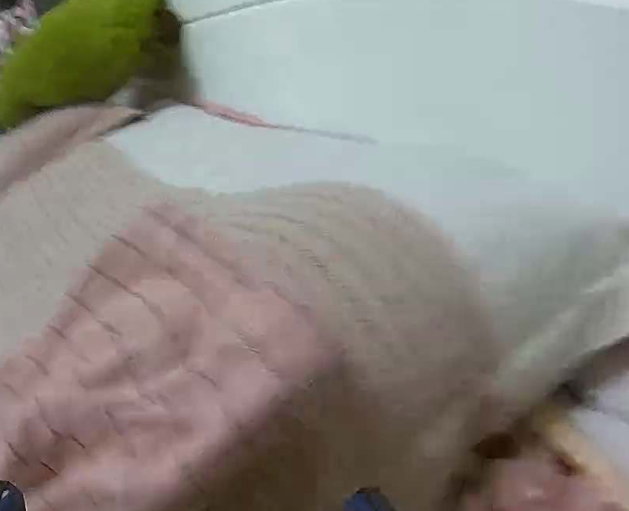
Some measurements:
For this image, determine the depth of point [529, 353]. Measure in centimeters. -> The depth of point [529, 353] is 20.5 cm.
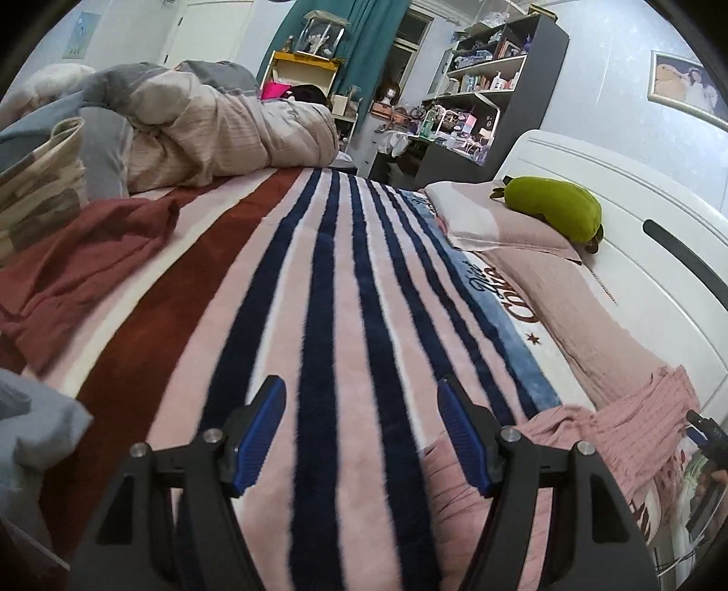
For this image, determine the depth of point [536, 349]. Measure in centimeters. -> The depth of point [536, 349] is 41.5 cm.
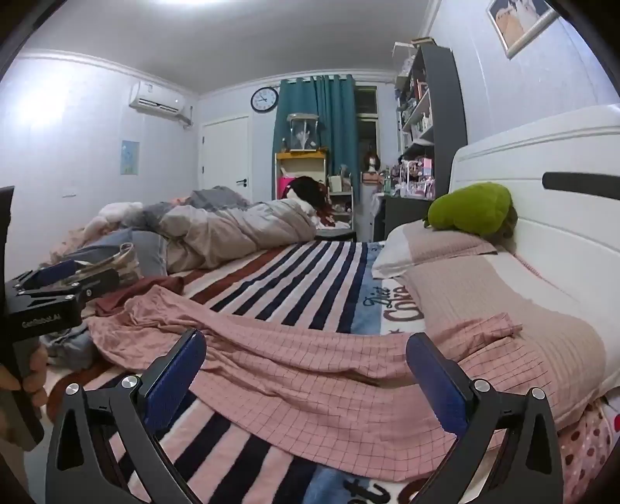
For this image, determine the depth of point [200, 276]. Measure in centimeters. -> The depth of point [200, 276] is 83.0 cm.
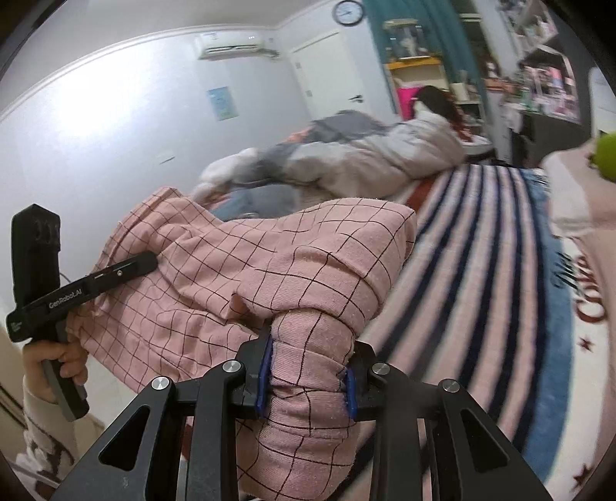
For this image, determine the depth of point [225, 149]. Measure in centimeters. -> The depth of point [225, 149] is 225.2 cm.
